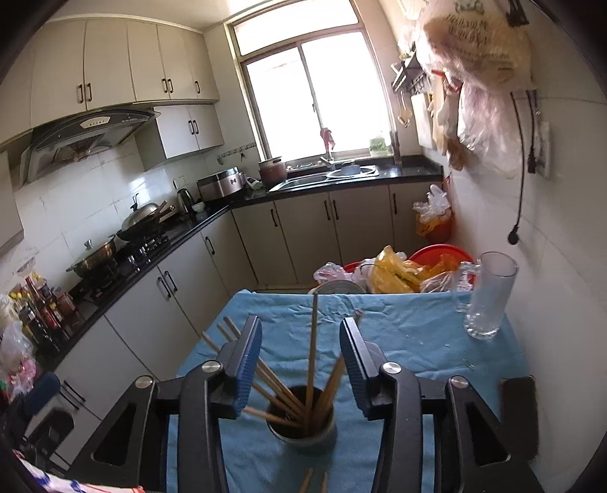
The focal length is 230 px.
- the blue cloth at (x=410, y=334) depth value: 0.41 m.
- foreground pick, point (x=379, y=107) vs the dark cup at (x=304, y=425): The dark cup at (x=304, y=425).
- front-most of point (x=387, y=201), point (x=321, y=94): Point (x=387, y=201).
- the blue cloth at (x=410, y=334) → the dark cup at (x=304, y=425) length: 0.28 m.
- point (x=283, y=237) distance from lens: 1.63 m.
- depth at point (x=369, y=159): 1.66 m.
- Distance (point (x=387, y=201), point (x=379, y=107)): 0.91 m.
